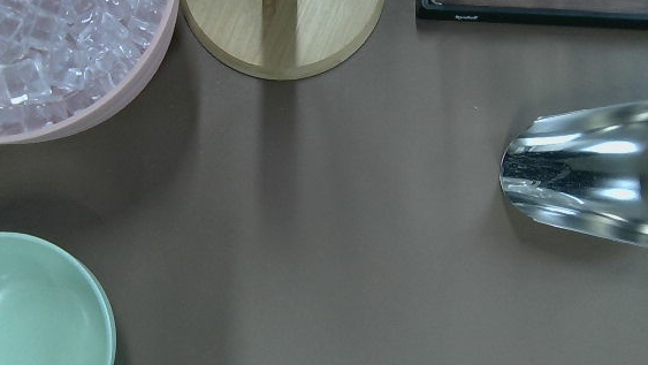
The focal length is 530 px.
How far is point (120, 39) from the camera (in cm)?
31.5
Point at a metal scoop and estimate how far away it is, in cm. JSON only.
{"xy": [574, 172], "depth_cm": 35.2}
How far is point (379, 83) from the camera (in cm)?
38.3
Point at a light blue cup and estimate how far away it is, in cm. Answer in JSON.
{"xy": [15, 328], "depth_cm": 36.6}
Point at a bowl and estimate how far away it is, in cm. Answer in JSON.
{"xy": [130, 86], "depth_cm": 29.6}
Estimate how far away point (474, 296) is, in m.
0.366
